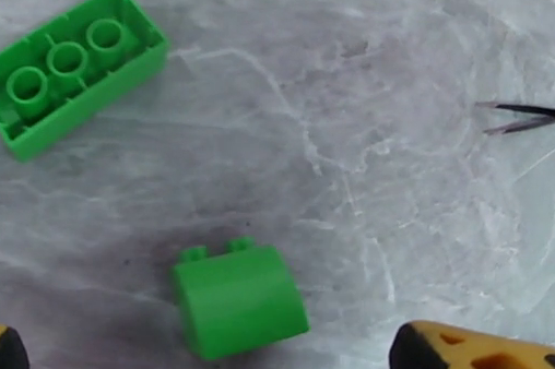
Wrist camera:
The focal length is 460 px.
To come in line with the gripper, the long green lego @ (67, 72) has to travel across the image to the right.
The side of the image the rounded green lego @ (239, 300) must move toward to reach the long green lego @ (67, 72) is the left.
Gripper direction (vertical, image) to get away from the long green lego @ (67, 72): down.
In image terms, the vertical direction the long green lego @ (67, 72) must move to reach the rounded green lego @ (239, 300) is down.
